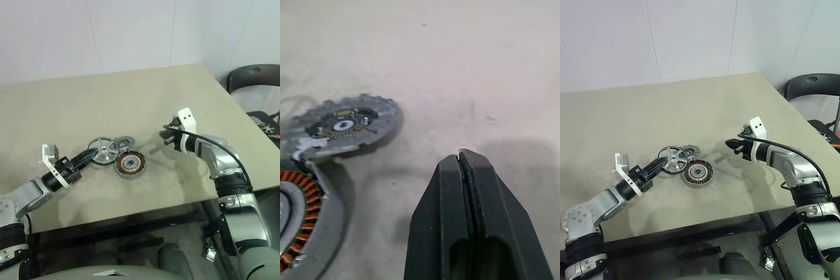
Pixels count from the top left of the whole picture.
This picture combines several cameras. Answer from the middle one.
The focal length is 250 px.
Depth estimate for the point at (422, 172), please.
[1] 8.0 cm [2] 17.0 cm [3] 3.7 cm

[2] 17.0 cm

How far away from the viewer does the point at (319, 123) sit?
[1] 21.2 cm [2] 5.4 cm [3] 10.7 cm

[1] 21.2 cm

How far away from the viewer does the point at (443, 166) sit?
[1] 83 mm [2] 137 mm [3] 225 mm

[1] 83 mm

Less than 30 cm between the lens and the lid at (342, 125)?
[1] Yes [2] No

[1] Yes

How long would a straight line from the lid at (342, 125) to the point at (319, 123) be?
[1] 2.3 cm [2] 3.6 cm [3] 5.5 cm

[1] 2.3 cm

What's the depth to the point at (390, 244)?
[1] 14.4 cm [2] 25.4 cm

[1] 14.4 cm

